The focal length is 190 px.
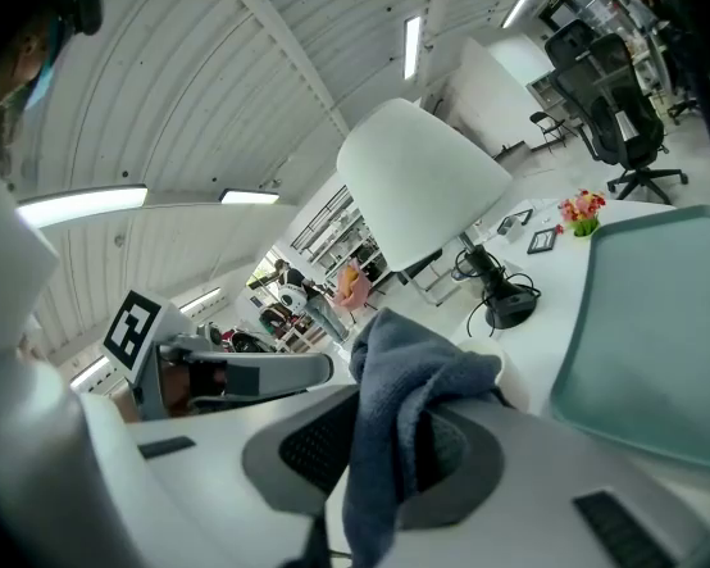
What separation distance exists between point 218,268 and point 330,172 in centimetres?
311.8

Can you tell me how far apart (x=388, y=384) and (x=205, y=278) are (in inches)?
182.05

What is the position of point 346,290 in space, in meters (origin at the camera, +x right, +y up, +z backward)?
(-0.144, -0.110, -3.328)

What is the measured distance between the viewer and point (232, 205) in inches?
104.07

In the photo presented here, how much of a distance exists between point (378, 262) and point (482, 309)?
355.0 cm

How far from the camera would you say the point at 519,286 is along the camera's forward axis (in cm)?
26.1

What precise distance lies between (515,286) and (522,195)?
294.7 centimetres

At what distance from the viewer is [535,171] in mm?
2139

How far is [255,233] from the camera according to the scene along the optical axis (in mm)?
3840

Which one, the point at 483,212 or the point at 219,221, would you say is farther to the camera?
the point at 219,221

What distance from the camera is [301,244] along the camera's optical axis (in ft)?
14.58

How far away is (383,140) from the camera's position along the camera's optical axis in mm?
182

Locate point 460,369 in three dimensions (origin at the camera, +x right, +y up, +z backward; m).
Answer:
(0.048, -0.039, -0.076)

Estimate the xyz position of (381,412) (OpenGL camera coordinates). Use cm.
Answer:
(1.1, -5.6, -7.4)

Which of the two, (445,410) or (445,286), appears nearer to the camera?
(445,410)

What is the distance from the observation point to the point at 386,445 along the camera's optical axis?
71mm

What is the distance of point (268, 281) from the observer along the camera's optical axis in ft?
14.87

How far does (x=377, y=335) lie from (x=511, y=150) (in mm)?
5685

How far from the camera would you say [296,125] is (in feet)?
7.34

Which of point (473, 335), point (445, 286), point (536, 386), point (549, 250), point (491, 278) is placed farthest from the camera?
point (445, 286)

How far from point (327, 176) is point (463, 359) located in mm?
4433

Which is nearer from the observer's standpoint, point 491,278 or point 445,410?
point 445,410

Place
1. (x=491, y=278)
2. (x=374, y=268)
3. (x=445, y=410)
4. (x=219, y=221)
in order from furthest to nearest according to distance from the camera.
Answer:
(x=374, y=268)
(x=219, y=221)
(x=491, y=278)
(x=445, y=410)
